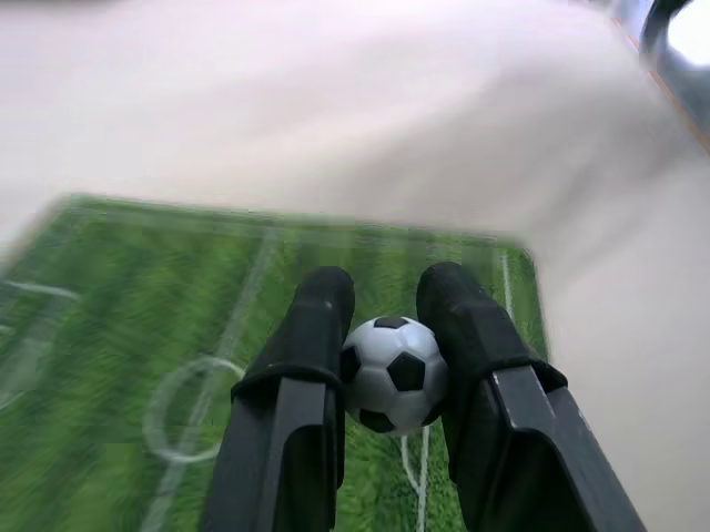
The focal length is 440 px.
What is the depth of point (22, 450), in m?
0.150
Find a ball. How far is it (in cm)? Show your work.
Location: (393, 366)
Edge pixels: (394, 317), (394, 435)
Apparent size = 435 - 317 = 118 px
Actual size ≈ 2.2 cm
Depth = focal length * actual size / apparent size = 440 * 2.2 / 118 = 8.2 cm
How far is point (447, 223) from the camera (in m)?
0.215
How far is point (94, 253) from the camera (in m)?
0.219
